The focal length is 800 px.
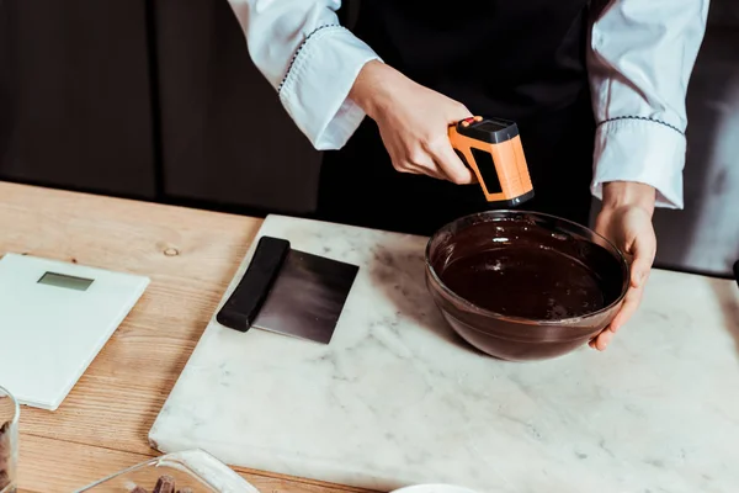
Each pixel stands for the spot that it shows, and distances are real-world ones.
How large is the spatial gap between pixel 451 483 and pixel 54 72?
1.41 m

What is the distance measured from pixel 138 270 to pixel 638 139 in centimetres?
63

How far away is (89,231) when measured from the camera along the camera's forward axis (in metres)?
1.00

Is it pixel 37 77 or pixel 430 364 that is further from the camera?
pixel 37 77

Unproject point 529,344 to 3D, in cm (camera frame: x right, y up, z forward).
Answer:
(15, -9, 76)

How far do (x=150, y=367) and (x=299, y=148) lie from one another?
96 cm

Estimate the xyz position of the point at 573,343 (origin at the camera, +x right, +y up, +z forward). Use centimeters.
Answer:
(20, -9, 77)

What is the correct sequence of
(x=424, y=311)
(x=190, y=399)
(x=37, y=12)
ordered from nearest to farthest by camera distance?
(x=190, y=399) < (x=424, y=311) < (x=37, y=12)

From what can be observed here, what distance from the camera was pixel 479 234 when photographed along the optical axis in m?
0.88

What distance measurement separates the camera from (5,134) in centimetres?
185

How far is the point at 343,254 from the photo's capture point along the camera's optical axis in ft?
3.23

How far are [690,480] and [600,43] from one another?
579 mm

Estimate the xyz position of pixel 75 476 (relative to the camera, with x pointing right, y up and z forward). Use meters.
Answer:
(-0.25, -0.20, 0.68)

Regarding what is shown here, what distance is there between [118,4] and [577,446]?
1324 millimetres

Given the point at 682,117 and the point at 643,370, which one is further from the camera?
the point at 682,117

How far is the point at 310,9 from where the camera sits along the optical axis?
3.01ft

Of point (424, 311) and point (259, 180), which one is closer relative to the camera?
point (424, 311)

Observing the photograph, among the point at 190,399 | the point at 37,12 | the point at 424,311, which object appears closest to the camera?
the point at 190,399

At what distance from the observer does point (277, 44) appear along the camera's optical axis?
3.10 feet

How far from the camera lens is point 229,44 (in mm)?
1629

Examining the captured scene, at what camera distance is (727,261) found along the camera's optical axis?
1.71 m

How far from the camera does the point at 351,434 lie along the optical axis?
729mm

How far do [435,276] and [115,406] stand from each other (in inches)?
13.0
